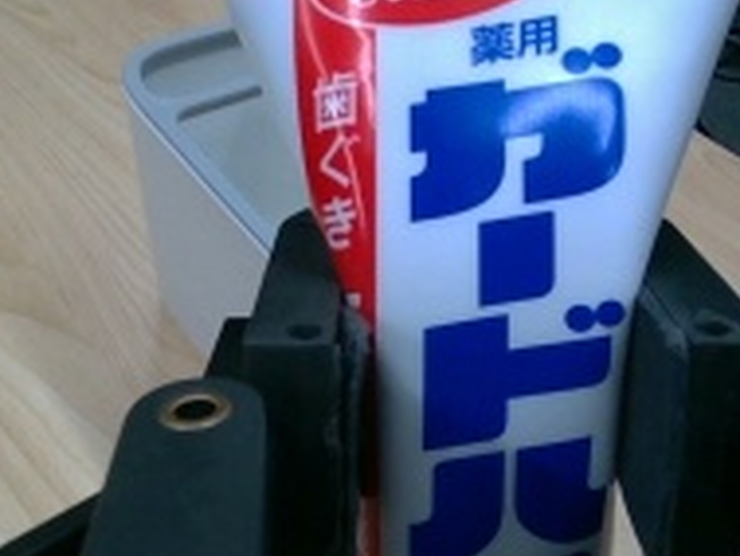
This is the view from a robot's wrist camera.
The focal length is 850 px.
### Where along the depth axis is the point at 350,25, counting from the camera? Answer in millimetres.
70 mm or so.

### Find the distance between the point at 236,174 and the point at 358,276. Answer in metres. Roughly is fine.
About 0.21 m, straight-line.

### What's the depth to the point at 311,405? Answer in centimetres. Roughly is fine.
Maybe 7 cm.

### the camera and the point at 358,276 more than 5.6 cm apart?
yep

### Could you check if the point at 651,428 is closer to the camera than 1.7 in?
nope

